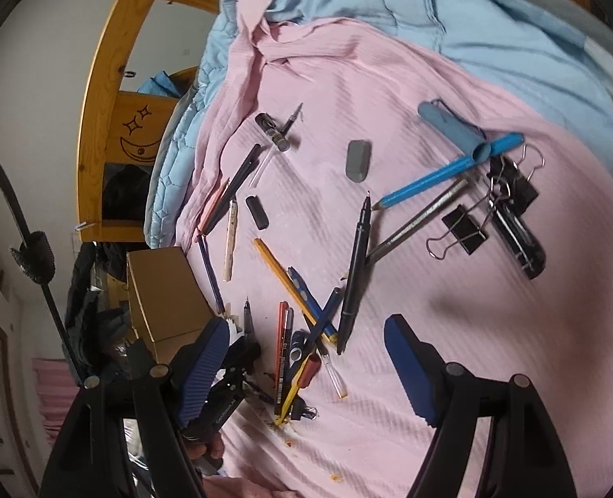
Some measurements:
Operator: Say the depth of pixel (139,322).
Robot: Estimated at 51.7 cm.
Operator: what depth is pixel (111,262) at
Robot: The camera is 44.0 cm from pixel (111,262).
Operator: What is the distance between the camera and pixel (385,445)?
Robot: Approximately 15.8 cm.
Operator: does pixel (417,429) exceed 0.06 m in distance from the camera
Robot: yes
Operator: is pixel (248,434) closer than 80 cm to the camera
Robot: yes
